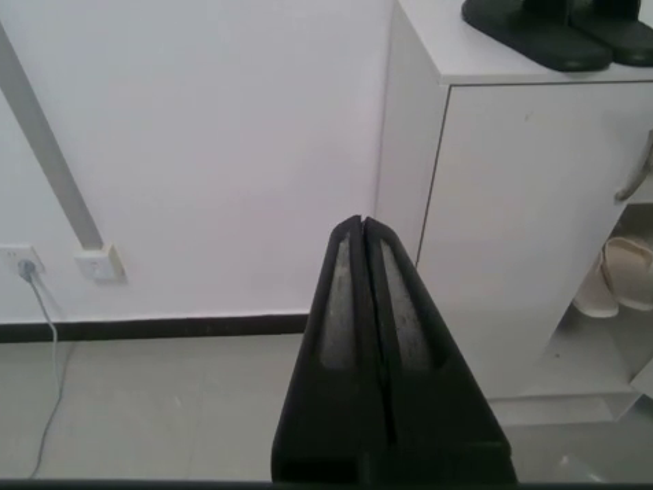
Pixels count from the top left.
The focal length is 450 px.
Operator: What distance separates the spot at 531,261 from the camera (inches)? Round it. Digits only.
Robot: 24
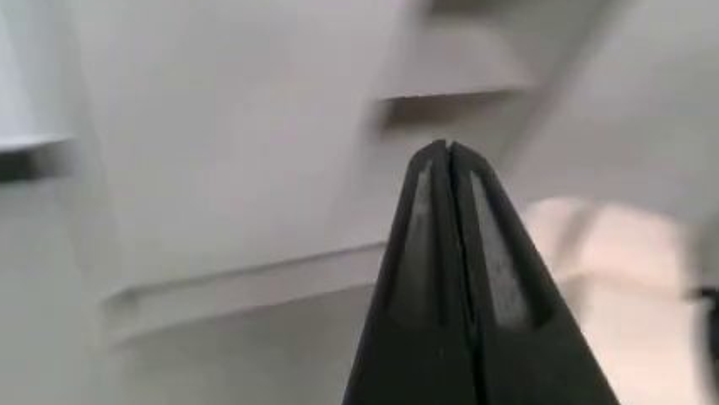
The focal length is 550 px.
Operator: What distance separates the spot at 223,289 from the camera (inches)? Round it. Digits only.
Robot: 24
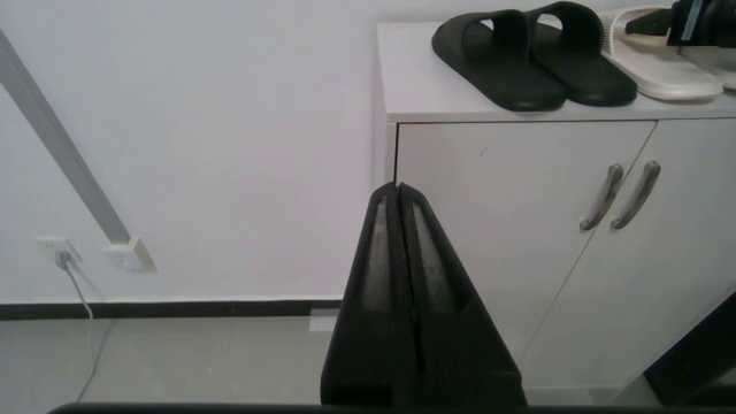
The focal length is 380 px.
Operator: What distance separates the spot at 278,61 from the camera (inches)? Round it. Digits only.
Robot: 24
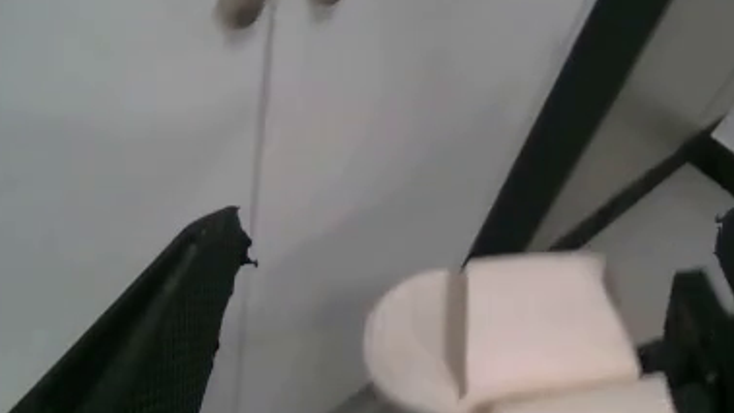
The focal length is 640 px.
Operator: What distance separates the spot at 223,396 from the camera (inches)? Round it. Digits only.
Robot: 15
